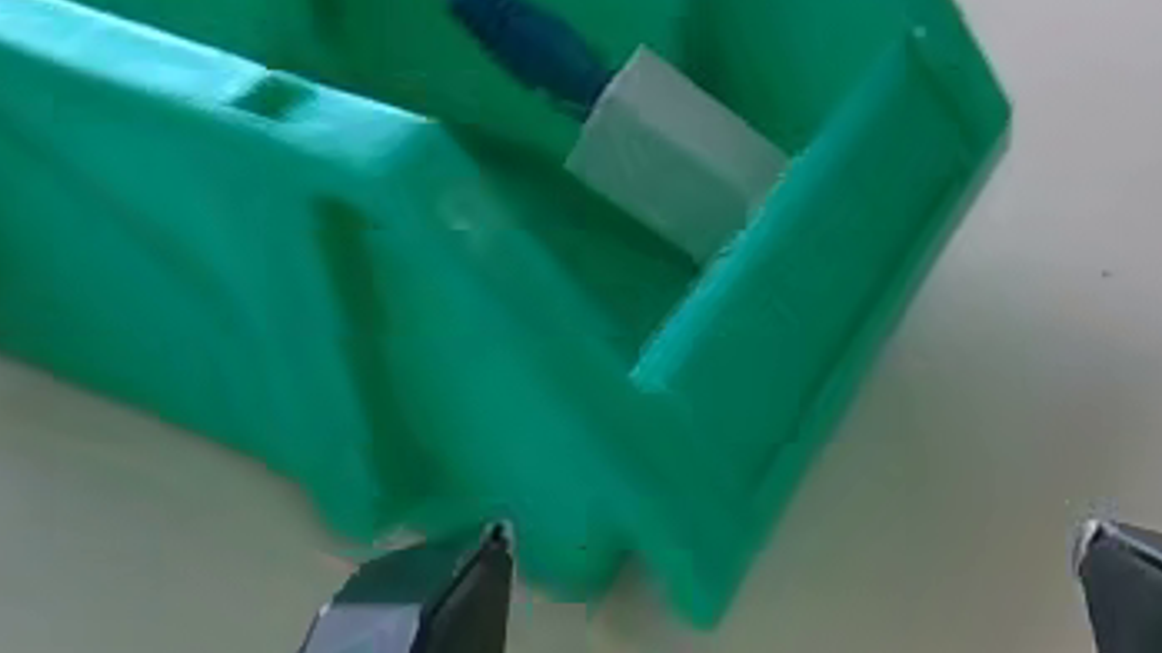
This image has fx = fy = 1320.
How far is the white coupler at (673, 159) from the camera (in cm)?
22.3
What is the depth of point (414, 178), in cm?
14.3
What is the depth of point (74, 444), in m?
0.22
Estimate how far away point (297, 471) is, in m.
0.20
